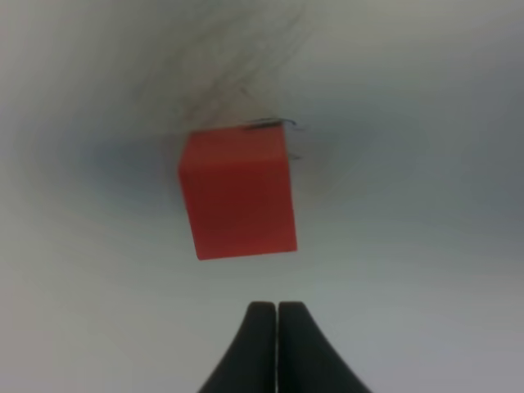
In end-effector coordinates, the vertical delta from the gripper's pointing axis to the red cube near column 233, row 169 is 1.7 cm up.
To be level with the red cube near column 233, row 169, the gripper must still advance 6.5 cm.
The side of the gripper that the red cube near column 233, row 169 is on is the left.
